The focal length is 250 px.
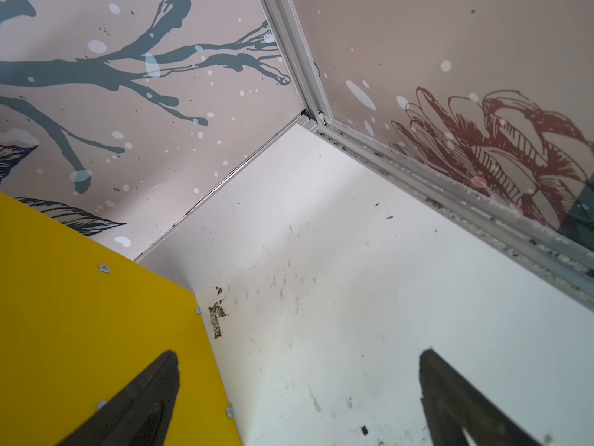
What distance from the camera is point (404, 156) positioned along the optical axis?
15.70 inches

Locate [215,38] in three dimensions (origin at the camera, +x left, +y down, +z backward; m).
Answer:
(0.130, -0.276, -0.396)

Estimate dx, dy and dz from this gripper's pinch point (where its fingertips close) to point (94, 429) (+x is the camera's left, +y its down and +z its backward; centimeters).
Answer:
(4.9, -0.2, 3.3)

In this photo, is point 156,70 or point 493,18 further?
point 156,70

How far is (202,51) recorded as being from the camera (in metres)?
0.398

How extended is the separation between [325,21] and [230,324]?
15.58 inches

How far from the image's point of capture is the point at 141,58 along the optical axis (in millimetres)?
368

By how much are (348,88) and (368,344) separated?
1.146 feet

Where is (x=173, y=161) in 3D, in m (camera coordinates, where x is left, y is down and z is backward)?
(0.228, -0.107, -0.466)

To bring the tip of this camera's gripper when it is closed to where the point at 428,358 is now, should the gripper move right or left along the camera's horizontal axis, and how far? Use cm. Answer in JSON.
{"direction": "right", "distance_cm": 4.6}

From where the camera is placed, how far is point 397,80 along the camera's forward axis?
300 millimetres

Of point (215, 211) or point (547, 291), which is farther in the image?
point (215, 211)

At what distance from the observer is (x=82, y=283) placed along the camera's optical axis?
0.213 metres

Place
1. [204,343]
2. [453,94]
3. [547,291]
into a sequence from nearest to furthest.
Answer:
1. [547,291]
2. [453,94]
3. [204,343]

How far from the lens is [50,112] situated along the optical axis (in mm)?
354

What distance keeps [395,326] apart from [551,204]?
190 millimetres

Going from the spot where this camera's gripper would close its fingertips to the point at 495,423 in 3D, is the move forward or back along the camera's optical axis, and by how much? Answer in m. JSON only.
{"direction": "back", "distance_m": 0.033}

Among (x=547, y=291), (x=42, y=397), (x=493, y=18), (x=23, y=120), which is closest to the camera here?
(x=42, y=397)

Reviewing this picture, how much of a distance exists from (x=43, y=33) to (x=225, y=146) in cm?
26.7

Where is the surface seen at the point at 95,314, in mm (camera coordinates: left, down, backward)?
(160, 68, -203)

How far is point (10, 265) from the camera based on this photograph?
172 millimetres

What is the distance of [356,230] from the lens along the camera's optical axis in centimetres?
31.5

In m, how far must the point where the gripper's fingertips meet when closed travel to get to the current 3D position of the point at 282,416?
0.194

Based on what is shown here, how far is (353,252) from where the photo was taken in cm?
30.1

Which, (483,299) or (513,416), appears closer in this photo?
(513,416)

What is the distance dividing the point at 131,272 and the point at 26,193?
0.277 metres

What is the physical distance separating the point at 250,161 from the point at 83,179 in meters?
0.284
